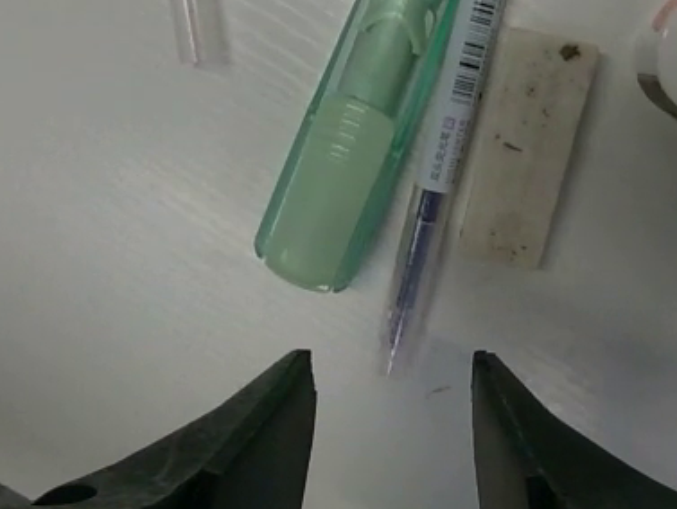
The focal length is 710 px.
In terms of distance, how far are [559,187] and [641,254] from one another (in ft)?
0.095

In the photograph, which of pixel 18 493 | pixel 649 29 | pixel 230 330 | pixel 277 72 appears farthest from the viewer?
pixel 18 493

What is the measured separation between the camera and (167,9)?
18.1 centimetres

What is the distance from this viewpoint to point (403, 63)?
0.164 m

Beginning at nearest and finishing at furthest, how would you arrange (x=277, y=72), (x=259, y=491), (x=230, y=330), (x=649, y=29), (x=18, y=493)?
1. (x=259, y=491)
2. (x=649, y=29)
3. (x=277, y=72)
4. (x=230, y=330)
5. (x=18, y=493)

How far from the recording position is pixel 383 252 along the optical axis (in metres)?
0.185

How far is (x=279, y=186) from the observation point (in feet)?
0.576

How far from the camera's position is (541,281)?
0.177 m

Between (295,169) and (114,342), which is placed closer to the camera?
(295,169)

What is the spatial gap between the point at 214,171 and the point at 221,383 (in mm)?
62

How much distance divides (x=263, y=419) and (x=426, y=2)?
0.104 m

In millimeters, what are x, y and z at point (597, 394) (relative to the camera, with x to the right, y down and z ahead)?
(69, 38, 181)

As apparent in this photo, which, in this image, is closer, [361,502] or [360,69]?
[360,69]

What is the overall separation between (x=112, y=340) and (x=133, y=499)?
0.474 feet

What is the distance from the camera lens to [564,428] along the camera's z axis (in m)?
0.098

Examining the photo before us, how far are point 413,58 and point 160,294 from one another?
3.81 inches

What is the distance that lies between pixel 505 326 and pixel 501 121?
0.180 ft

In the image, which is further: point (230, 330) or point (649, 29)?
point (230, 330)

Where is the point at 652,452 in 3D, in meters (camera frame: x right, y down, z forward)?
(0.086, 0.054, 0.182)

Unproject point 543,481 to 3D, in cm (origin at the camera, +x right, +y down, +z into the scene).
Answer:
(2.4, 2.6, 7.9)

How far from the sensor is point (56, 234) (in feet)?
0.680

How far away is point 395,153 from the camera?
17.0 centimetres

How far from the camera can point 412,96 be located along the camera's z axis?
16.6 cm
